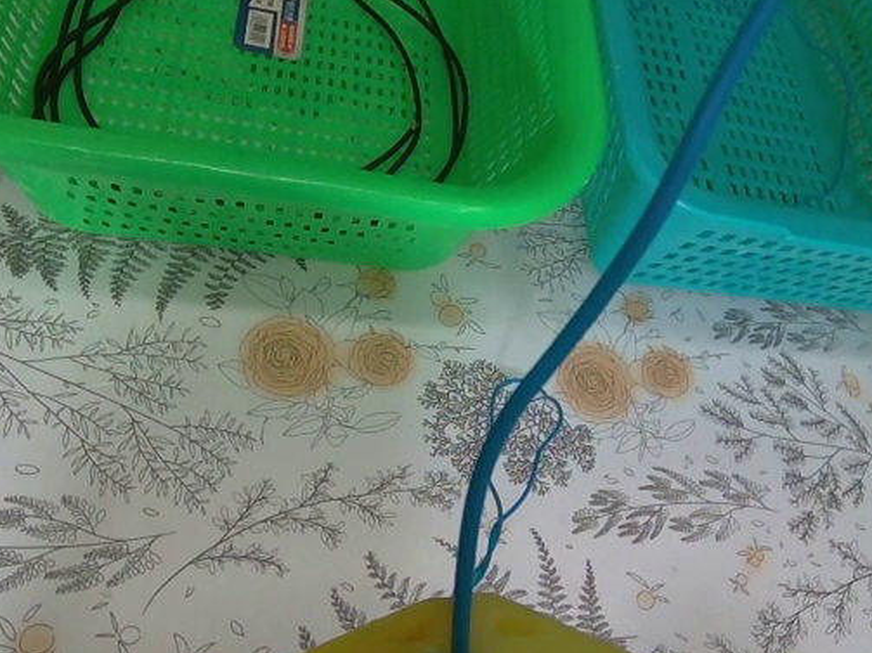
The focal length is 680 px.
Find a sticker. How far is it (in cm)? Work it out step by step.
Location: (273, 9)
Endpoints: (238, 14), (303, 24)
Size in pixels = sqrt((303 - 238)^2 + (24 - 14)^2) = 66 px
True size: about 3.4 cm
Depth = focal length * true size / size in pixels = 680 * 3.4 / 66 = 35.0 cm
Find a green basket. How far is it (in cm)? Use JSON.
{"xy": [195, 175], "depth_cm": 21.0}
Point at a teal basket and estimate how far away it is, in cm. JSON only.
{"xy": [846, 187], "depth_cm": 43.3}
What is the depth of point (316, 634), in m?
0.253
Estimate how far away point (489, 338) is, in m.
0.326
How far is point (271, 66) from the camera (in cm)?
35.1
